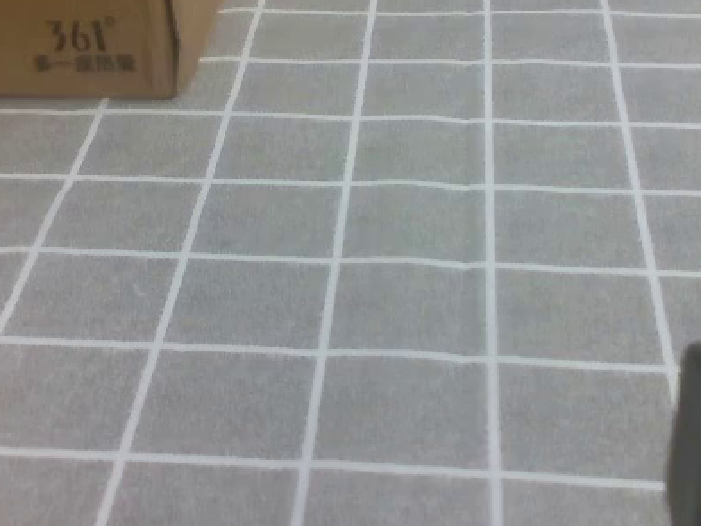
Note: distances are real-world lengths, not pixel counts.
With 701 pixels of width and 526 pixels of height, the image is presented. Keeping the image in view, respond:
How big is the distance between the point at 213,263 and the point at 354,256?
45 millimetres

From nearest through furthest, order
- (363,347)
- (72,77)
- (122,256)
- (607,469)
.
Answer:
(607,469)
(363,347)
(122,256)
(72,77)

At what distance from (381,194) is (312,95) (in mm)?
66

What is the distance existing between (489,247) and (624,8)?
0.536 feet

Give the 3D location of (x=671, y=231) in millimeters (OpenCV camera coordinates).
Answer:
(102, -10, 344)

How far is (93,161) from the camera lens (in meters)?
0.379

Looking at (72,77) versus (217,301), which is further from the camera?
(72,77)

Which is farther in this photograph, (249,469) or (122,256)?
(122,256)

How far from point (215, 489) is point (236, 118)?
16.4 cm

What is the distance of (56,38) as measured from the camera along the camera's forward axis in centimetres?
38.8

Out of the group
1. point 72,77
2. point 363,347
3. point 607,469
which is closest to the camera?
point 607,469

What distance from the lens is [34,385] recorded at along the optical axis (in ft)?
0.992

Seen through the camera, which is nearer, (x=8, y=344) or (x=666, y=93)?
(x=8, y=344)

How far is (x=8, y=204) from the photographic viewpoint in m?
0.362

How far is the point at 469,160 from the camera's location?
1.225 feet

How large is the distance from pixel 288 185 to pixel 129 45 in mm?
82

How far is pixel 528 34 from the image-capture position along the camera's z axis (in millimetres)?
434

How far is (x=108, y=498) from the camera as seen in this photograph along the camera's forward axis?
274mm

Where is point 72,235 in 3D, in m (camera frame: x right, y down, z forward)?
(-0.091, -0.009, 0.350)

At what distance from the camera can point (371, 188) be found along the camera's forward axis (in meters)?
0.364

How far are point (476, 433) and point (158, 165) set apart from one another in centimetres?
15.7

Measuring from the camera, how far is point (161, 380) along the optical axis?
0.302m

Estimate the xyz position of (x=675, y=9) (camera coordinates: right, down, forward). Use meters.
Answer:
(0.134, -0.105, 0.445)
